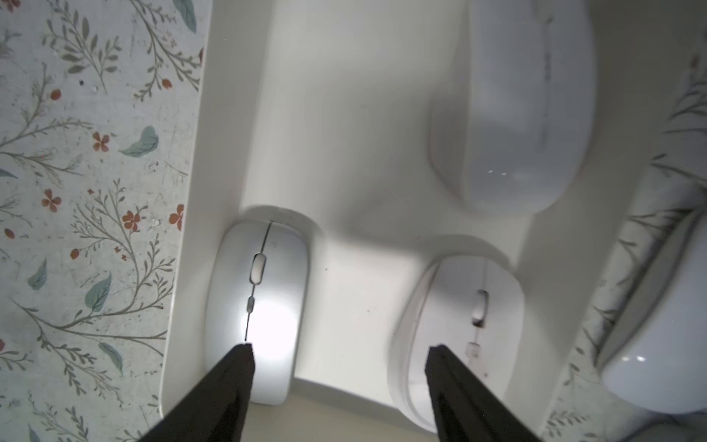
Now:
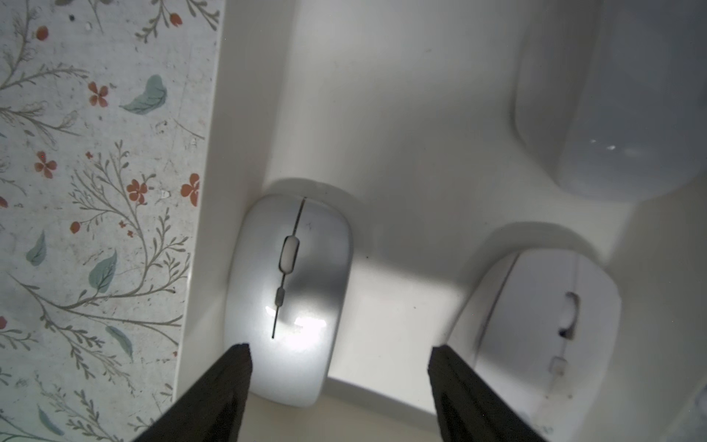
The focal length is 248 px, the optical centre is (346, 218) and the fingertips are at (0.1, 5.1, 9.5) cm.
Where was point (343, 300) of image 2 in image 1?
[304, 307]
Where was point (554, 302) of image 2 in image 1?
[468, 299]
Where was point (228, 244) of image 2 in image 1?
[207, 263]
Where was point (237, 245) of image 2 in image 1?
[216, 264]
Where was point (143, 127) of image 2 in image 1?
[137, 167]
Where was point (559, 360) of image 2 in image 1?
[473, 344]
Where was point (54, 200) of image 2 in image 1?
[57, 231]
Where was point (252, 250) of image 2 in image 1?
[227, 267]
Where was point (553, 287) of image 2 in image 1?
[467, 286]
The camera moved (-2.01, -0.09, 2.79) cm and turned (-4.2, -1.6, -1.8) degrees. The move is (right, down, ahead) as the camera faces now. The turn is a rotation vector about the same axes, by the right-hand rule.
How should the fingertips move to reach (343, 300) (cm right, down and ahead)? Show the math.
In image 1: (304, 307)
Lens distortion: small
Corrected for the turn = (304, 307) rotated by (4.2, 1.6, 1.8) degrees = (310, 285)
Parallax in x = 310 - 343 = -33 px
Pixels from centre = 310 - 346 = -36 px
Depth = (focal length × move right - pixels from centre × move ahead) / parallax = (248 × (-2.01) - (-36) × 2.79) / (-33) = (-498.48 - (-100.44)) / (-33) = -398.04 / (-33) = 12.1 cm
Right of the camera ≈ -0.1 cm
Down from the camera ≈ 3.7 cm
Offset = (right, down, depth) - fingertips = (-0.1, 3.7, 12.1) - (0.1, 5.1, 9.5) = (-0.2, -1.4, 2.6) cm
Would the fingertips close on that exact spot? no
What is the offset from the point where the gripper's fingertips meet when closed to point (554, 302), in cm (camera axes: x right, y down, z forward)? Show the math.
In image 1: (468, 299)
Lens distortion: small
Corrected for the turn = (468, 299) rotated by (4.2, 1.6, 1.8) degrees = (472, 284)
Parallax in x = 472 - 554 = -82 px
Pixels from centre = 472 - 346 = 126 px
Depth = (focal length × move right - pixels from centre × move ahead) / parallax = (248 × (-2.01) - 126 × 2.79) / (-82) = (-498.48 - 351.54) / (-82) = -850.02 / (-82) = 10.4 cm
Right of the camera ≈ 8.7 cm
Down from the camera ≈ 3.3 cm
Offset = (right, down, depth) - fingertips = (8.7, 3.3, 10.4) - (0.1, 5.1, 9.5) = (8.6, -1.8, 0.9) cm
Would the fingertips close on that exact spot? no
